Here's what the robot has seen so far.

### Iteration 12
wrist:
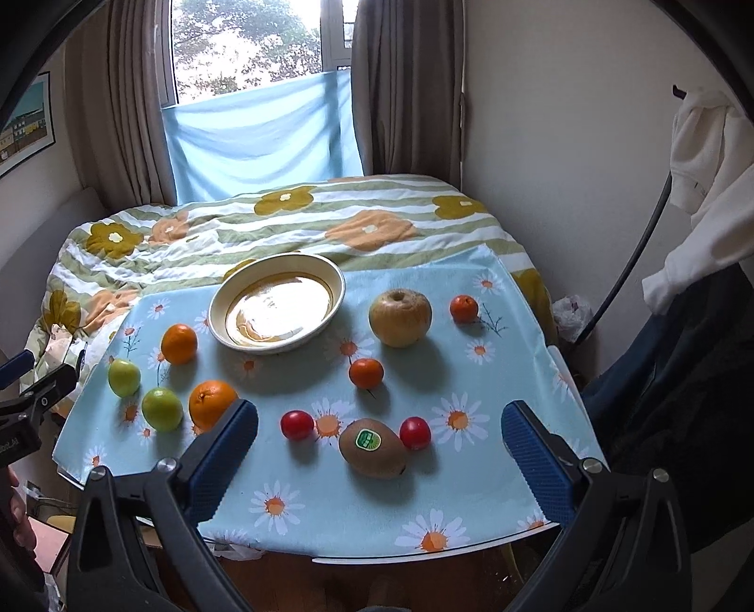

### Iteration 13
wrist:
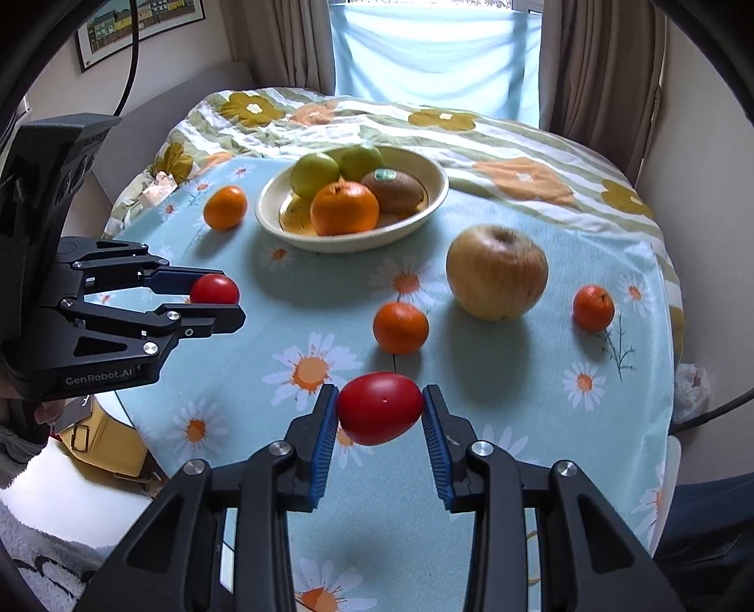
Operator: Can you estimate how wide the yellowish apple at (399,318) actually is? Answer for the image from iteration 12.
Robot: About 70 millimeters
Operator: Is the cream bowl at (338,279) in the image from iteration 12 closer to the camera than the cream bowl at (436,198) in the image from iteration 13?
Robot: No
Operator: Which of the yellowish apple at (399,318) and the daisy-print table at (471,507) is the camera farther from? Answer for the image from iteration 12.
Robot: The yellowish apple
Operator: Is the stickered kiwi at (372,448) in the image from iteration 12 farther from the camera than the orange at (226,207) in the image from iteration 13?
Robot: No
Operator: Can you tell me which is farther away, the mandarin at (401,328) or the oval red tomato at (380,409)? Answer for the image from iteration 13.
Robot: The mandarin
